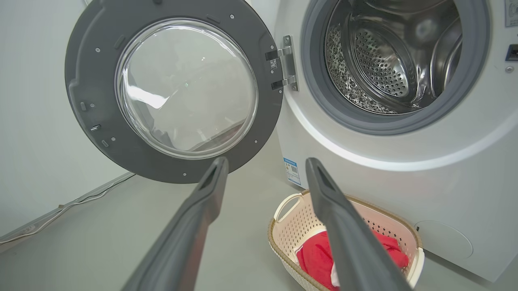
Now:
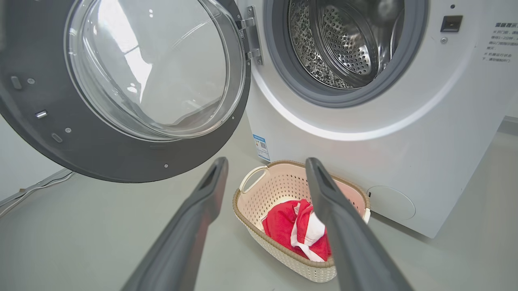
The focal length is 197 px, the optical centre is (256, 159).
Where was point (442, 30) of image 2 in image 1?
[507, 59]
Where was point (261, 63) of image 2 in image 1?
[296, 89]
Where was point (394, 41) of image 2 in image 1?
[434, 63]
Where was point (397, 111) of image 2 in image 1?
[452, 142]
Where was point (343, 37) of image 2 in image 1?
[377, 59]
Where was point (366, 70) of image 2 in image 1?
[402, 92]
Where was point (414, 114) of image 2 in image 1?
[474, 145]
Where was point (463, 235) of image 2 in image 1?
out of view
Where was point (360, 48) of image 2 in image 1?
[395, 70]
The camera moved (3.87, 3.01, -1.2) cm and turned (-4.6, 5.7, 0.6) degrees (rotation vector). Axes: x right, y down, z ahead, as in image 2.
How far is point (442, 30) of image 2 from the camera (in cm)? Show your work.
Same point in image 1: (507, 59)
Lens distortion: too large to triangulate
Estimated depth ≈ 26.1 cm
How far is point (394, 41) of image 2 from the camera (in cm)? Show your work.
Same point in image 1: (434, 63)
Lens distortion: too large to triangulate
Estimated depth ≈ 56.9 cm
